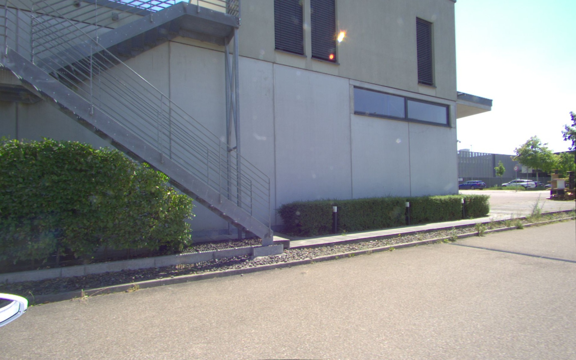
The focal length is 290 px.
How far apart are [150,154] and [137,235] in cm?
149

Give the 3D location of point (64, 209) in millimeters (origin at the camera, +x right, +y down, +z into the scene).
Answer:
(-3377, 348, 4433)

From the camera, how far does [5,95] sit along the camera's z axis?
5851 mm

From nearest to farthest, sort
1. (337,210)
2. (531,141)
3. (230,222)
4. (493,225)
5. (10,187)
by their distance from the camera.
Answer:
(10,187), (230,222), (337,210), (493,225), (531,141)

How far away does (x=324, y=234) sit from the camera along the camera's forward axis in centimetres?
802

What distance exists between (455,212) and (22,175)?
1175cm

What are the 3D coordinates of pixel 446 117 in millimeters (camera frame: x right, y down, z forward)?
(6954, -2864, 12914)

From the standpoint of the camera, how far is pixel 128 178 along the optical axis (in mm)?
4786

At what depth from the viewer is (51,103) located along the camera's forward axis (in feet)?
17.1

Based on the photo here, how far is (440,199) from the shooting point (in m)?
10.2

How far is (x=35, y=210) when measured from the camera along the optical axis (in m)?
4.24

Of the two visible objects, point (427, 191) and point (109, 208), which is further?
point (427, 191)

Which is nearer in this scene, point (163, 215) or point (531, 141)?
point (163, 215)

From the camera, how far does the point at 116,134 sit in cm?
481

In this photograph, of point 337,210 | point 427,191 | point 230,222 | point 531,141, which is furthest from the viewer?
point 531,141

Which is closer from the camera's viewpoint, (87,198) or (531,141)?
(87,198)

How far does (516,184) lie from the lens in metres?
49.8

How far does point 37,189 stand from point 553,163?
49234 millimetres

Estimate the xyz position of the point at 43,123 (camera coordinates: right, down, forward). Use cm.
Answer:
(-513, -125, 617)

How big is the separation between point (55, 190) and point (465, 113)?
16426 millimetres

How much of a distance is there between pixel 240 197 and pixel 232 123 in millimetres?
2008

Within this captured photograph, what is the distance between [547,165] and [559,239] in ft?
132

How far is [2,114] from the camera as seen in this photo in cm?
585
